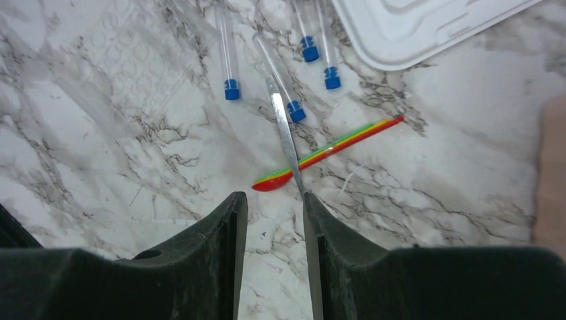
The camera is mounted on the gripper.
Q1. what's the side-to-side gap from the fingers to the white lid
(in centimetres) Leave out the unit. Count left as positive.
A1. -9.6

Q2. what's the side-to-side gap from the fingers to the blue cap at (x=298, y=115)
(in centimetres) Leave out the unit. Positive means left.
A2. -1.7

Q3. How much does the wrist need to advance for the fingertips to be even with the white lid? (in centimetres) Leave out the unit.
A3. 13.8

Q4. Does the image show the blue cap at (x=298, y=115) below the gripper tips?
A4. no

